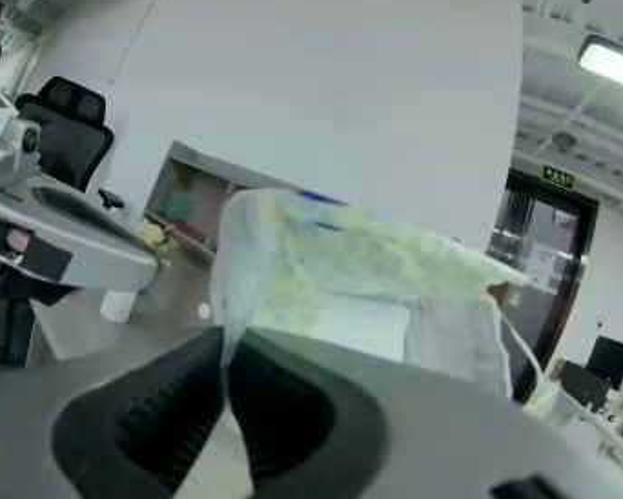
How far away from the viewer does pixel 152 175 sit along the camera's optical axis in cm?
98.7

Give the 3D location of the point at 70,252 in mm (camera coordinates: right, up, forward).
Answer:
(-119, -7, 105)

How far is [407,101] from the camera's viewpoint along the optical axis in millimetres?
712

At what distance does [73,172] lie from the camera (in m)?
0.969

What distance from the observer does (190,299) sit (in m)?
0.864

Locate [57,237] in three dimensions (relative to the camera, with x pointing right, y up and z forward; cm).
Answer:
(-12.2, 0.0, 9.8)

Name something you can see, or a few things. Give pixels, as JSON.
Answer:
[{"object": "pack", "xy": [363, 275]}]

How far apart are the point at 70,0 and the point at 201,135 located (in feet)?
13.118

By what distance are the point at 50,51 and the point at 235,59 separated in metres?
3.636

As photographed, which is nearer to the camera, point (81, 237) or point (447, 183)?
point (81, 237)

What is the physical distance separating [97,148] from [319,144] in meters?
1.133

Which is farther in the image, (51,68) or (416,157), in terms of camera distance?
(51,68)

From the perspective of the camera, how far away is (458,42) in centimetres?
66.7

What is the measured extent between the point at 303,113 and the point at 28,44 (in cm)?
620.7

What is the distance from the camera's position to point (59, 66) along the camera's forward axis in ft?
5.390

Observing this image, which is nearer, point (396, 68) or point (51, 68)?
point (396, 68)

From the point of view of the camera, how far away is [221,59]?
0.925 metres

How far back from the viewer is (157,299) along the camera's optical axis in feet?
2.955
